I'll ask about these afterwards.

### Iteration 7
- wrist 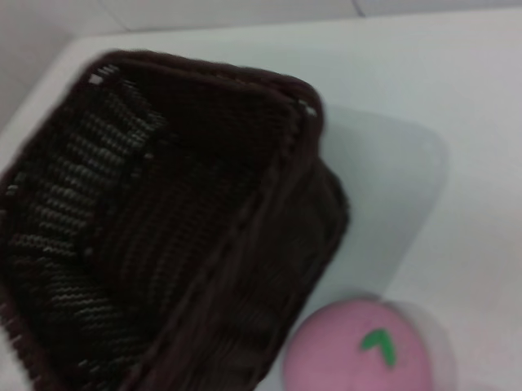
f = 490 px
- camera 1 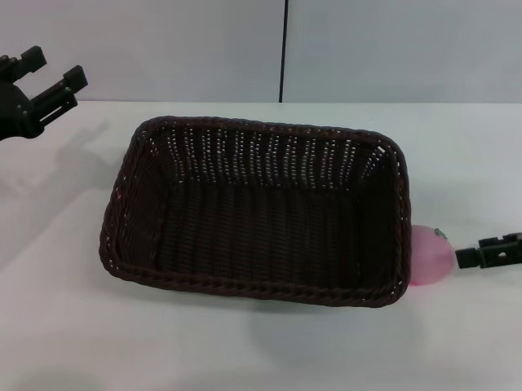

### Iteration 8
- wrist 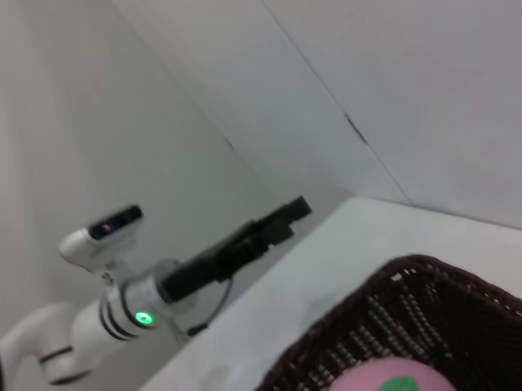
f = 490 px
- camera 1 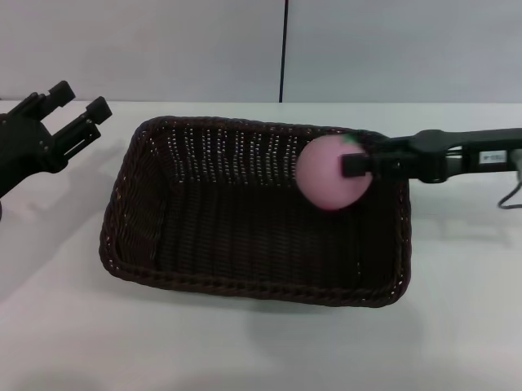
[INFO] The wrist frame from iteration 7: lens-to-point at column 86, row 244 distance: 44.5 centimeters
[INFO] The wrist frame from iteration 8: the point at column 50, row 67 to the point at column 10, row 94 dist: 9.8 centimeters
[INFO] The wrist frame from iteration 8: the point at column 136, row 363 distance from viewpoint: 112.3 centimeters
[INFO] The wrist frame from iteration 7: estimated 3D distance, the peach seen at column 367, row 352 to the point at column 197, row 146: 24.2 centimeters
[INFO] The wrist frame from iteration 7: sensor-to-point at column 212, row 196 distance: 39.1 centimeters
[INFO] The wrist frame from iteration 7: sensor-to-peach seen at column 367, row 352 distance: 25.4 centimeters
